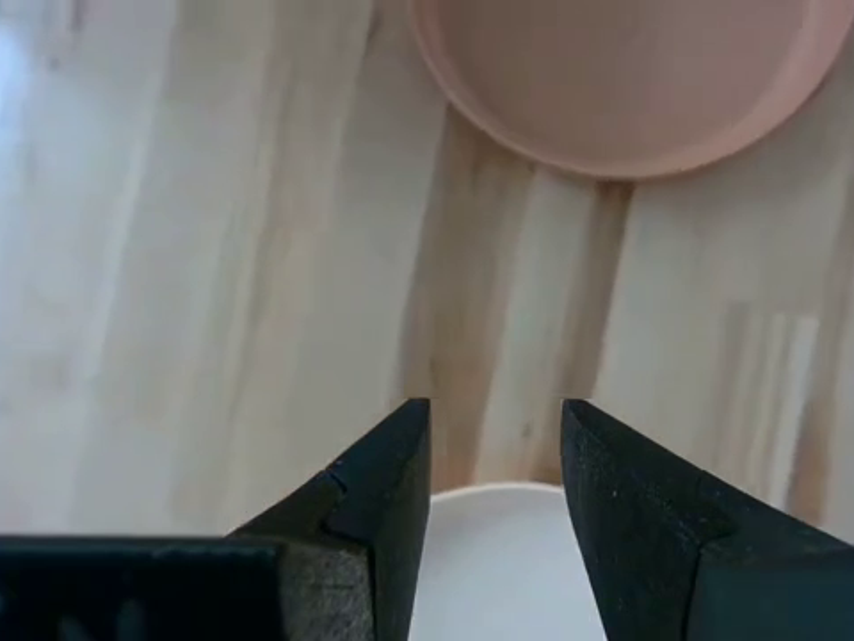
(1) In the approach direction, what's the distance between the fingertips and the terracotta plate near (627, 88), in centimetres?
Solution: 17.9
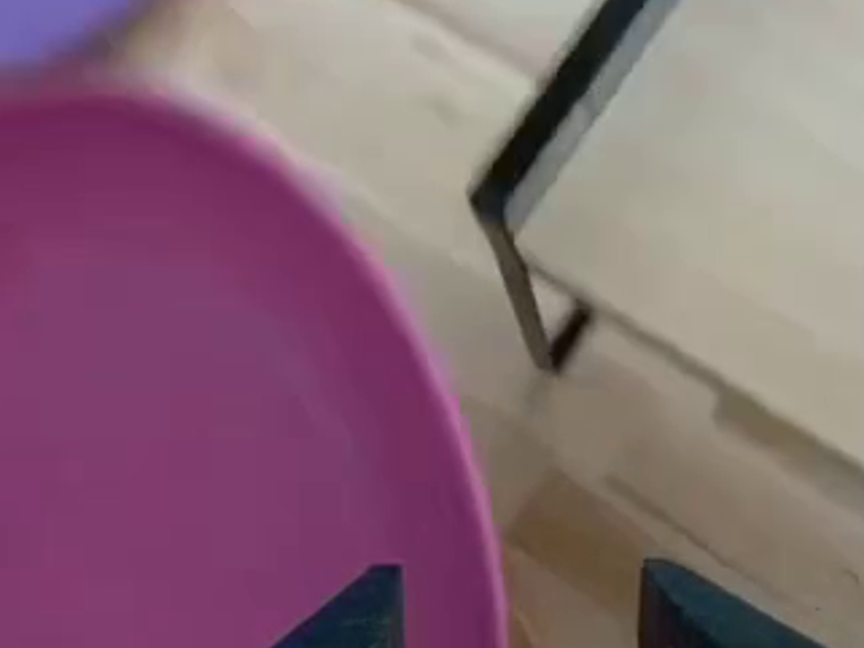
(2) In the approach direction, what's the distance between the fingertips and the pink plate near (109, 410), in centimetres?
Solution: 8.5
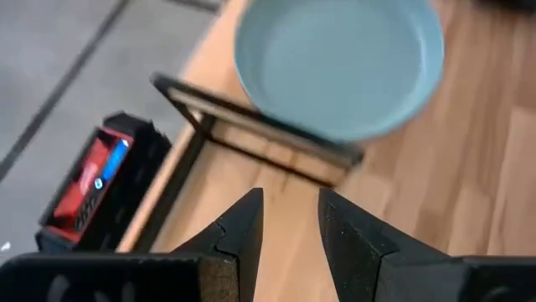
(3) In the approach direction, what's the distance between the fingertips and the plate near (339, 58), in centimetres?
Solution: 19.9
